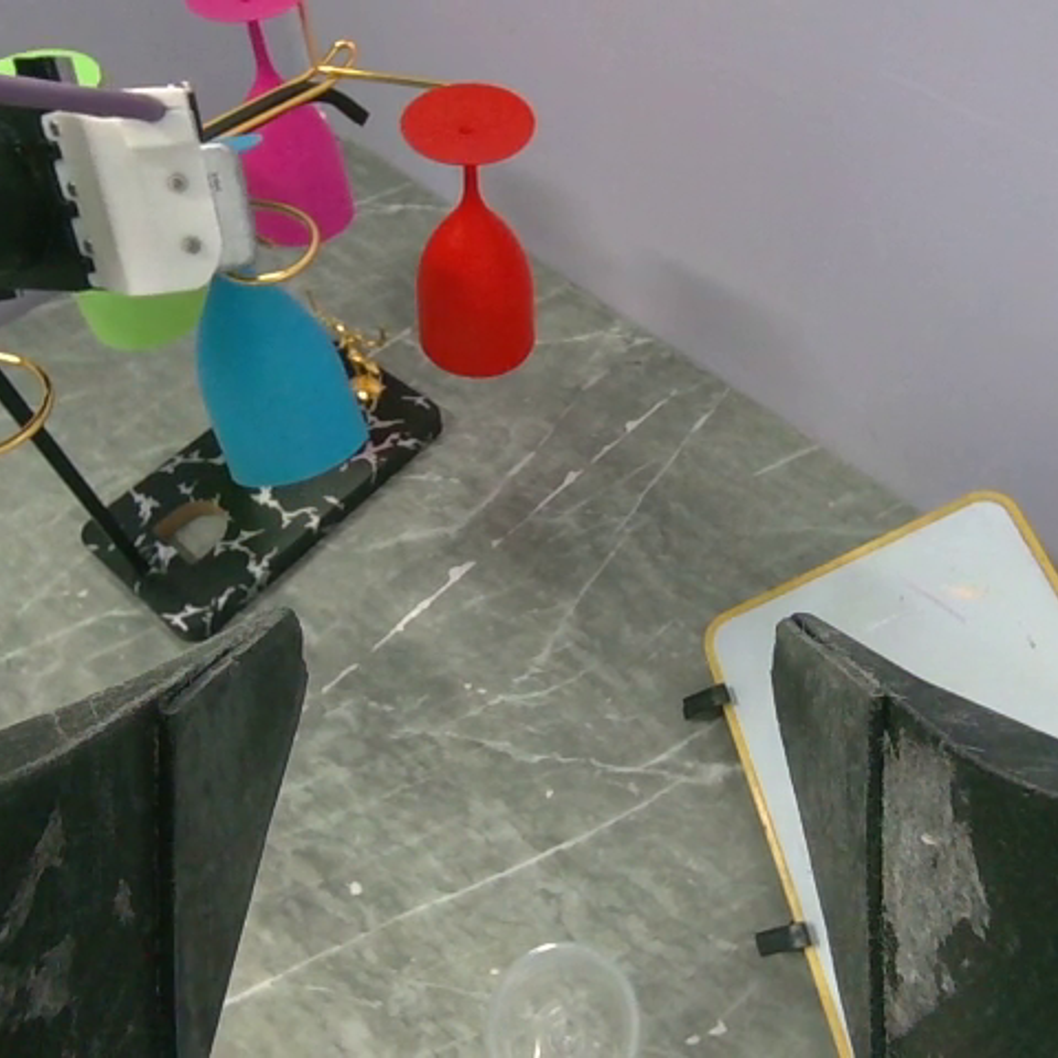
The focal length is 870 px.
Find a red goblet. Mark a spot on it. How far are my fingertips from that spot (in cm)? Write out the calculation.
Where the fingertips would meet: at (554, 621), depth ≈ 14.9 cm
Red goblet: at (474, 270), depth ≈ 53.9 cm
Forward = object depth − fingertip depth = 53.9 − 14.9 = 39.0 cm
Right of the fingertips ≈ -5.7 cm
Down from the fingertips ≈ -17.4 cm
Straight-line distance = √(forward² + right² + down²) = √(39.0² + (-5.7)² + (-17.4)²) = 43.1 cm
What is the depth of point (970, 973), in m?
0.081
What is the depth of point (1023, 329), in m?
0.518
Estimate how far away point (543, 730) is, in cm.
57.9
